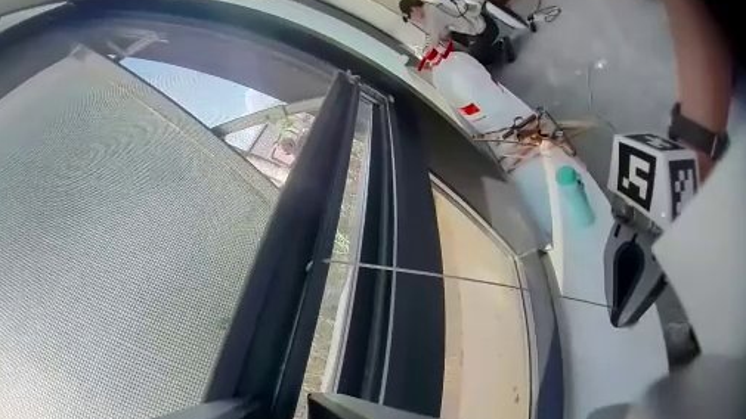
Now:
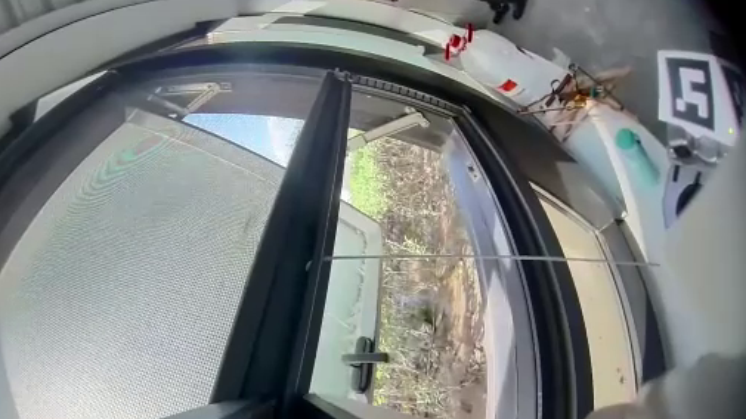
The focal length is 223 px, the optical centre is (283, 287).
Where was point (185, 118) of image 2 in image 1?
[122, 61]
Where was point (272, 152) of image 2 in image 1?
[199, 110]
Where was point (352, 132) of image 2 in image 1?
[277, 103]
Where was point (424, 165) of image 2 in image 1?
hidden
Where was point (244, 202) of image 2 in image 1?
[156, 153]
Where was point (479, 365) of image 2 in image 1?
hidden
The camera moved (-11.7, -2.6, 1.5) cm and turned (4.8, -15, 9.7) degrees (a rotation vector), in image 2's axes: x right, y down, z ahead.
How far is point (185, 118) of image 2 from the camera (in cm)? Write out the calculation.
Same point in image 1: (122, 61)
Lens distortion: too large to triangulate
Estimated depth ≈ 44.1 cm
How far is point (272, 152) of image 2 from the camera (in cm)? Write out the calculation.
Same point in image 1: (199, 110)
Lens distortion: too large to triangulate
Estimated depth ≈ 50.7 cm
